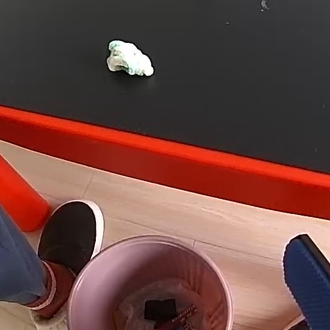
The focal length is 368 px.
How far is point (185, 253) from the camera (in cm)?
46.4
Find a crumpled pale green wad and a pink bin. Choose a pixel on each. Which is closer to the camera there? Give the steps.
Crumpled pale green wad: pixel (129, 59), depth ≈ 25.9 cm
Pink bin: pixel (98, 290), depth ≈ 49.7 cm
Compare the depths: 25.9 < 49.7
Closer: crumpled pale green wad
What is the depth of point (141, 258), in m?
0.512
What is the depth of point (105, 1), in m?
0.335
